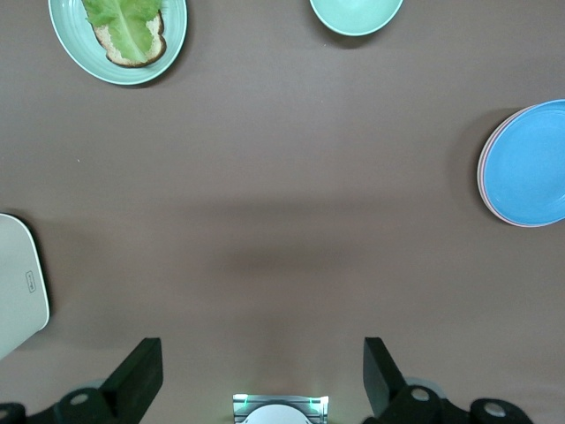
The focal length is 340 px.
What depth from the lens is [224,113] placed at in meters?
0.550

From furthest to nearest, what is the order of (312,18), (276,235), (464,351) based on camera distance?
(464,351) → (276,235) → (312,18)

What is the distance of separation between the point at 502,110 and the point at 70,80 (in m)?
0.692

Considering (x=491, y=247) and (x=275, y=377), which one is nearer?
(x=491, y=247)

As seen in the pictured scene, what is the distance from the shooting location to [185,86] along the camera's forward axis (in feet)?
1.772

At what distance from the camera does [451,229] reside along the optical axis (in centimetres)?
59.4

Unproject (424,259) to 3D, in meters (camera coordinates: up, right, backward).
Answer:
(-0.077, 0.248, -0.609)

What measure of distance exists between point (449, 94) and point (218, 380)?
2.199 feet

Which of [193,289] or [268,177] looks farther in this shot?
[193,289]

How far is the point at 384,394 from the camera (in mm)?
117

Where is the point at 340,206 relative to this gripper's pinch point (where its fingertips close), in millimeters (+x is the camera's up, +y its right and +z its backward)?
(79, 104, -422)

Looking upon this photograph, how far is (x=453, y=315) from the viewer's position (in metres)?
0.637

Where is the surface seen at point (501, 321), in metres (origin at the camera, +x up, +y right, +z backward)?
(-0.198, 0.408, -0.639)

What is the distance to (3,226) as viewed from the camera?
21.75 inches

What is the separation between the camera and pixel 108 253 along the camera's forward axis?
0.616m

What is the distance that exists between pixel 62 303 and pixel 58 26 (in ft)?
1.564

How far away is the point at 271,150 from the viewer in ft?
1.849

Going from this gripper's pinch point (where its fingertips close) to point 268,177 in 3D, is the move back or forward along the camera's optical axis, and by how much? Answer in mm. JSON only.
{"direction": "forward", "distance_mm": 411}

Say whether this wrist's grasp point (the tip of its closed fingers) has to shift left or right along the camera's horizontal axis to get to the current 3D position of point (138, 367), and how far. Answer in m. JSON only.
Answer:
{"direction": "left", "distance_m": 0.045}

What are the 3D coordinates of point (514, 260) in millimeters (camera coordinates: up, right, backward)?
(-79, 410, -607)

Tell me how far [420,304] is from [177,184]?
1.605 feet

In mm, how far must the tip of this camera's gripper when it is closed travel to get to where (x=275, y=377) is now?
577

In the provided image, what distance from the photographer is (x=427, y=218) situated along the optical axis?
0.589 m

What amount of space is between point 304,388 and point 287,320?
158 mm

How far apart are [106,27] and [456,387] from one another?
2.906 feet

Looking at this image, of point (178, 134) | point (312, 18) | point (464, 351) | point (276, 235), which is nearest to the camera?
point (312, 18)
